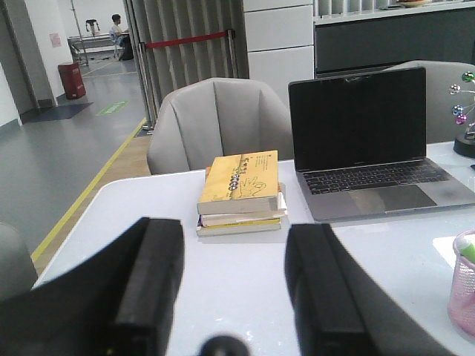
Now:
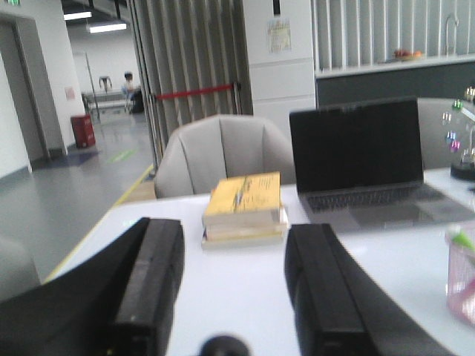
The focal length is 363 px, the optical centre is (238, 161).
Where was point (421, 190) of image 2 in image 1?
[423, 168]
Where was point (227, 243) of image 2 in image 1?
[223, 229]
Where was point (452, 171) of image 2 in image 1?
[456, 145]
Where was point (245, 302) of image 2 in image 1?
[242, 301]
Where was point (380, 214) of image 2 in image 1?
[381, 197]
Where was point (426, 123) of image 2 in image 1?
[431, 88]
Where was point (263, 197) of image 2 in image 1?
[261, 180]
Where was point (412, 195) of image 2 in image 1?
[414, 174]
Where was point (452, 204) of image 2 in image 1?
[457, 186]
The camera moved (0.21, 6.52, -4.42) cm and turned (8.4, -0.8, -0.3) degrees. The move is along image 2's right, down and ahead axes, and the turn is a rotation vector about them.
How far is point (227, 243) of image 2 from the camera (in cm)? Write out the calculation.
In image 1: (223, 229)
Lens distortion: small
With the camera's turn undone = (223, 229) rotated by (-8.4, 0.8, 0.3) degrees = (227, 286)
Shift in y = 286 - 243 = 43 px
Pixels from centre = 286 - 161 = 125 px
Depth = (focal length * move down - pixels from centre * move ahead) / shift = (363 * 6.52 - 125 * (-4.42)) / 43 = (2366.76 - (-552.5)) / 43 = 2919.26 / 43 = 67.9 cm
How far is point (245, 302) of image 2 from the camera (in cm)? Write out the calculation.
In image 1: (242, 301)
Lens distortion: small
With the camera's turn undone = (242, 301) rotated by (-8.4, 0.8, 0.3) degrees = (247, 366)
Shift in y = 366 - 302 = 64 px
Pixels from centre = 366 - 161 = 205 px
Depth = (focal length * move down - pixels from centre * move ahead) / shift = (363 * 6.52 - 205 * (-4.42)) / 64 = (2366.76 - (-906.1)) / 64 = 3272.86 / 64 = 51.1 cm
